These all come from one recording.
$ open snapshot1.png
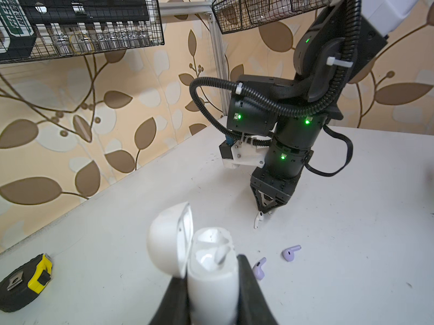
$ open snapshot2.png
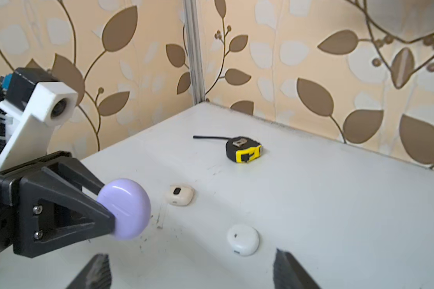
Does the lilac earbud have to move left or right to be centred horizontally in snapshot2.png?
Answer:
right
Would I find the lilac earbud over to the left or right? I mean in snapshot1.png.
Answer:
right
